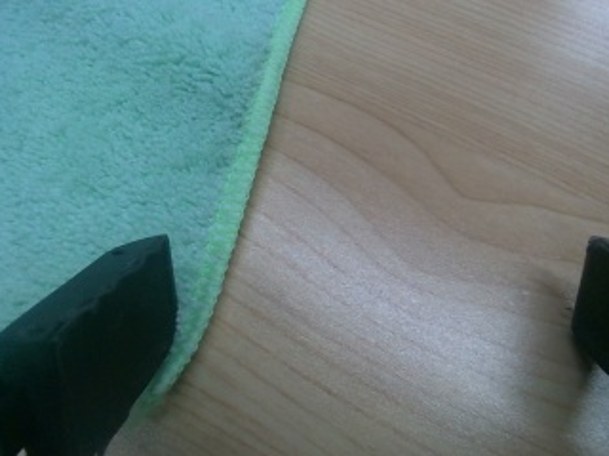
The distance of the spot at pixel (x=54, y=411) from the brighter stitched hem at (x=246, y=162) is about 75mm.
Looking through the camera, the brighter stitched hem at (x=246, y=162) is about 116mm away.
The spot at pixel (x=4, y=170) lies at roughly 120mm from the camera.
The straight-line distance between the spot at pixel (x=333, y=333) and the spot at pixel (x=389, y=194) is 40mm.
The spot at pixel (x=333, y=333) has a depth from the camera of 97mm.
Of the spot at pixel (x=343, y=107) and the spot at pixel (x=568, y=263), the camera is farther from the spot at pixel (x=343, y=107).
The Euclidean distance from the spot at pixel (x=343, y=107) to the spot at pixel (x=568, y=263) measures 75mm.
